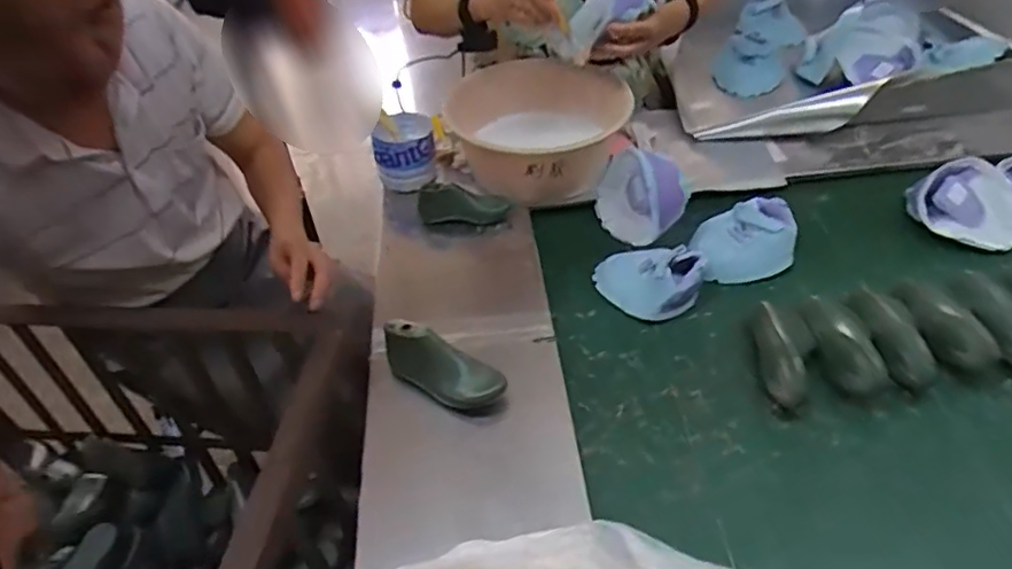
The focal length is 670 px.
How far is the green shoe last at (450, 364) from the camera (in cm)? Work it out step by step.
Opposite edges: (383, 328), (499, 398)
Physical size ≈ 16.6 cm
Apparent size = sqrt((499 - 383)^2 + (398 - 328)^2) = 135 px
Depth = focal length * physical size / apparent size = 670 * 16.6 / 135 = 82.4 cm
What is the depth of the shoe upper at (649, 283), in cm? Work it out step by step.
Opposite edges: (591, 278), (705, 264)
Physical size ≈ 16.2 cm
Apparent size = sqrt((705 - 591)^2 + (278 - 264)^2) = 115 px
Depth = focal length * physical size / apparent size = 670 * 16.2 / 115 = 94.4 cm
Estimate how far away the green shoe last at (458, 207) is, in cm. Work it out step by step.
Opposite edges: (417, 203), (510, 206)
Physical size ≈ 15.2 cm
Apparent size = sqrt((510 - 417)^2 + (206 - 203)^2) = 93 px
Depth = focal length * physical size / apparent size = 670 * 15.2 / 93 = 109.5 cm
